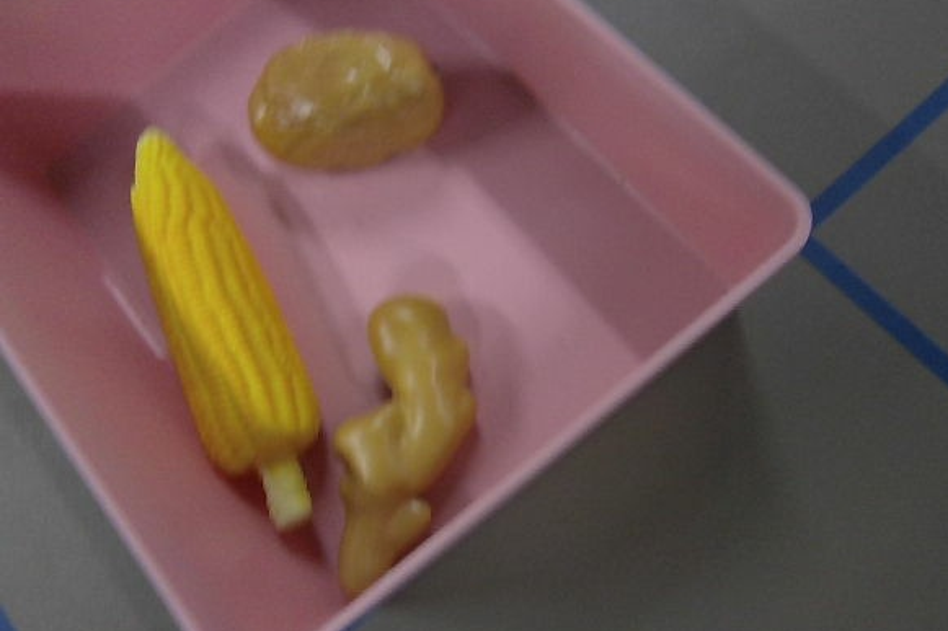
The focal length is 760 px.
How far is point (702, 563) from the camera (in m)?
0.312
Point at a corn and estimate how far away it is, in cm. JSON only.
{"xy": [237, 361], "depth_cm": 31.4}
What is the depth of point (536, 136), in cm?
36.2
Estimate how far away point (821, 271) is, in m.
0.330
